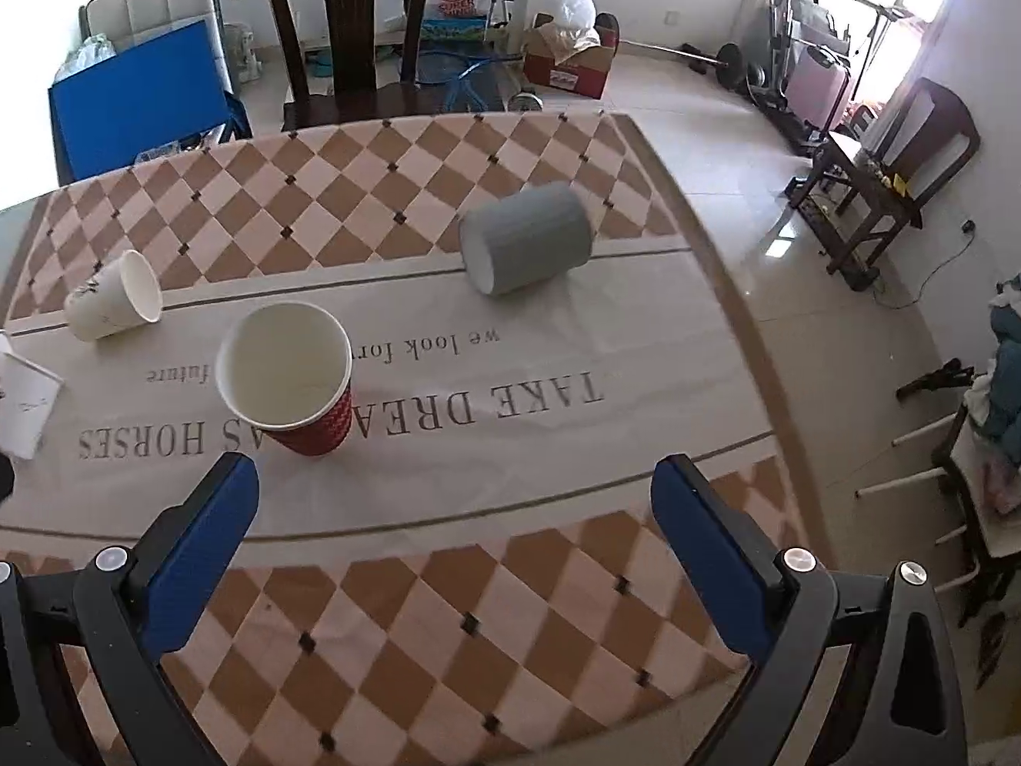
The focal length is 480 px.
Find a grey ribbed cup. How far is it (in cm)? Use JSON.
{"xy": [518, 241], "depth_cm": 38.7}
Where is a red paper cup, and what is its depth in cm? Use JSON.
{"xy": [284, 362], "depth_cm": 31.1}
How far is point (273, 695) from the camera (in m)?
0.249
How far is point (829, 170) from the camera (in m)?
1.634
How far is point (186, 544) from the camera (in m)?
0.075
